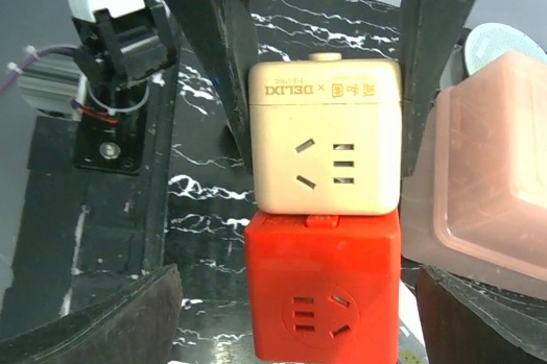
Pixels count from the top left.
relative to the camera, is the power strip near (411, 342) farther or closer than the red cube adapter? farther
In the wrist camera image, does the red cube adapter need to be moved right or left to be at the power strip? right
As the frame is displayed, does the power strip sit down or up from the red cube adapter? down
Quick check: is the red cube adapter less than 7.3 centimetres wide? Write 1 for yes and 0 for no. 1
